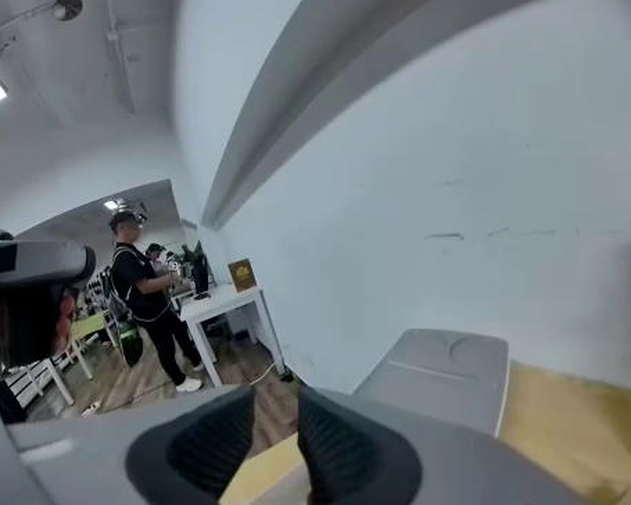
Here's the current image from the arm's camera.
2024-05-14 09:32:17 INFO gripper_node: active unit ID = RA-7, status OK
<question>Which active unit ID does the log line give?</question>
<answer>The log line gives the active unit ID as RA-7.</answer>
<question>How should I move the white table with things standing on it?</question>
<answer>Clear the top first, then lift it level.</answer>
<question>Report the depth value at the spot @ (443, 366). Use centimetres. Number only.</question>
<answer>27.7</answer>
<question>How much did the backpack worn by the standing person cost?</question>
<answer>I can't tell the backpack's price from the photo.</answer>
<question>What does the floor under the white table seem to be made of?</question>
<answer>It seems to be made of wood or wood-look planks.</answer>
